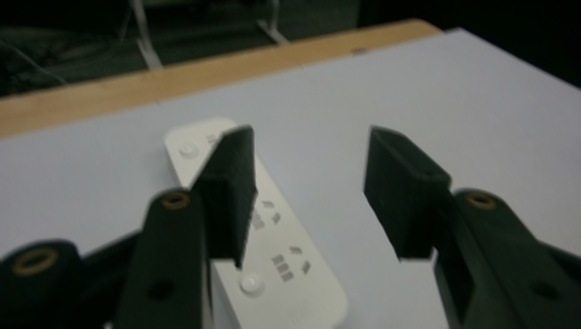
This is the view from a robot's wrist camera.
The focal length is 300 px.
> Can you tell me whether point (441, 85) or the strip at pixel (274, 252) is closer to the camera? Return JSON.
{"value": "strip at pixel (274, 252)"}
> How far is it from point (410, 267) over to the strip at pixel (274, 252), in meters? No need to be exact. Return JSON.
{"value_m": 0.12}
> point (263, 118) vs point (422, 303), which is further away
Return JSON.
{"value": "point (263, 118)"}
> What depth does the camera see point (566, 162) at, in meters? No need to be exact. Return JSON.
{"value_m": 0.36}
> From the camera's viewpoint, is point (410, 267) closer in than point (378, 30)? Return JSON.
{"value": true}
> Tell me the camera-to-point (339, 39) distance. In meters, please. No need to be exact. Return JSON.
{"value_m": 0.54}
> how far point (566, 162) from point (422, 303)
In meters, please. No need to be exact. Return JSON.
{"value_m": 0.29}
